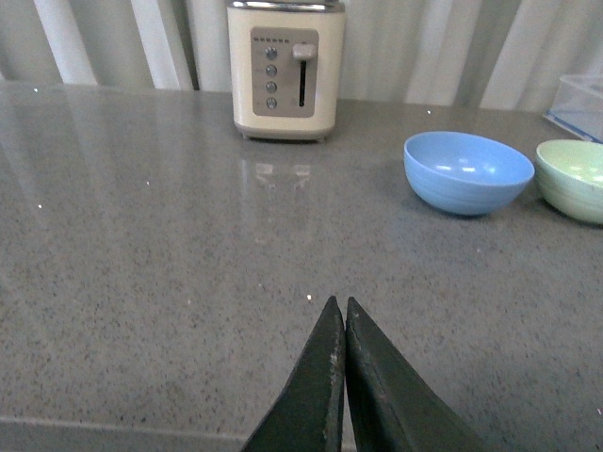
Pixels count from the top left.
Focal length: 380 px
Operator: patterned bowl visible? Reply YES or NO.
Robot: NO
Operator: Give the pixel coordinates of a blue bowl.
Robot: <468, 171>
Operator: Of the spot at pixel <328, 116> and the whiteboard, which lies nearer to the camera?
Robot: Not in this picture
